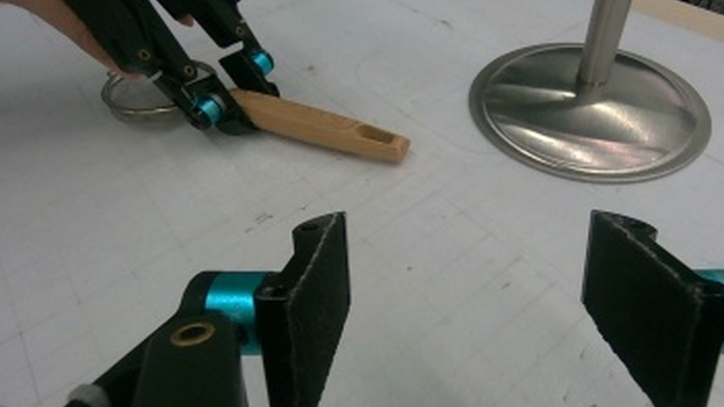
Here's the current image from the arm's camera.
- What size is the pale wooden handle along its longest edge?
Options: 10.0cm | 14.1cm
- 10.0cm
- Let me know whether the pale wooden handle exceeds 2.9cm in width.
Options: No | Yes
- No
